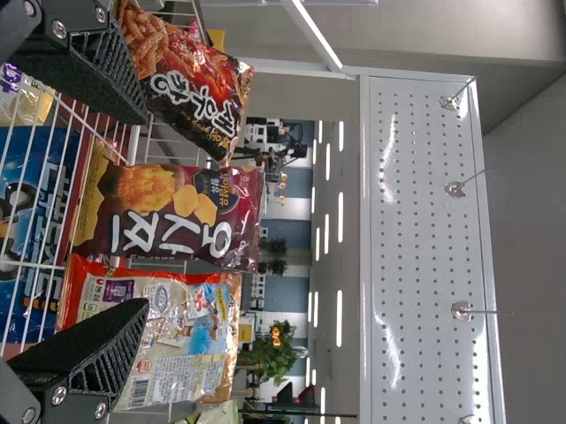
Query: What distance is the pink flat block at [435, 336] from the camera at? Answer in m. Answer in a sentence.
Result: I don't see the pink flat block anywhere in the frame.
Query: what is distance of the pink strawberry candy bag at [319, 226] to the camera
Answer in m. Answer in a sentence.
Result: I can't answer that: there isn't a pink strawberry candy bag in the photo.
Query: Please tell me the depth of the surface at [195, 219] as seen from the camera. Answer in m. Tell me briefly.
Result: Roughly 0.428 meters.
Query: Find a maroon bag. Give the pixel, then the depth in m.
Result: [169, 212], 0.411 meters
